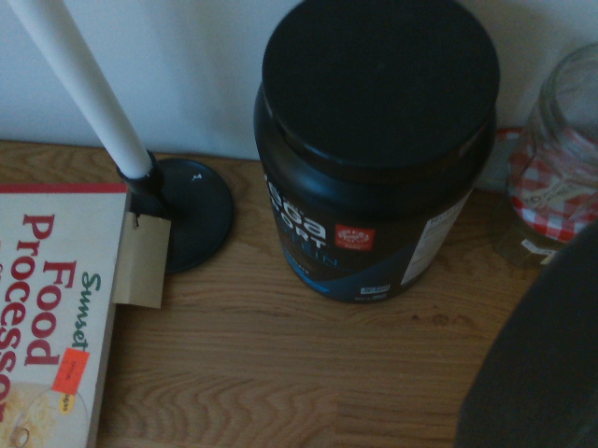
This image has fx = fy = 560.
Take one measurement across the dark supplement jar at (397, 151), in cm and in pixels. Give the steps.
Real size ~ 10.9 cm
Opposite edges: (259, 151), (489, 151)
Size in the image = 489 - 259 = 230 px
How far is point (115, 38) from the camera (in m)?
0.383
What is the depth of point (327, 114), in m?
0.237
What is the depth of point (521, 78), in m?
0.376
